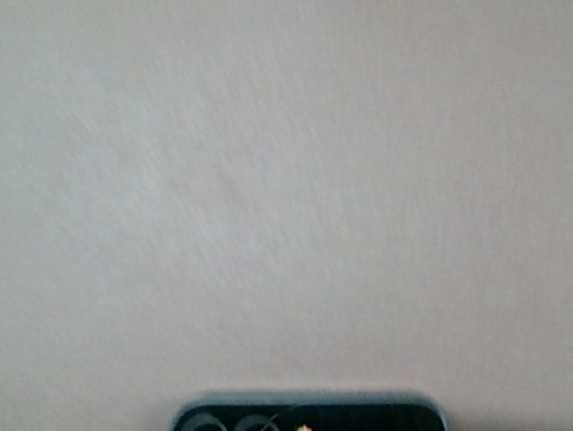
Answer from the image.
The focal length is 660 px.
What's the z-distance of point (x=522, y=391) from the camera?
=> Roughly 6.8 inches
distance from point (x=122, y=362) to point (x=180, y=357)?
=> Roughly 0.6 inches
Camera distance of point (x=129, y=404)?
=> Roughly 7.1 inches
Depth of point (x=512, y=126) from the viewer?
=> Roughly 7.2 inches
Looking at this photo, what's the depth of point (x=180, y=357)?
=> Roughly 7.2 inches
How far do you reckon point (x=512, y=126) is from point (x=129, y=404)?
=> Roughly 5.2 inches
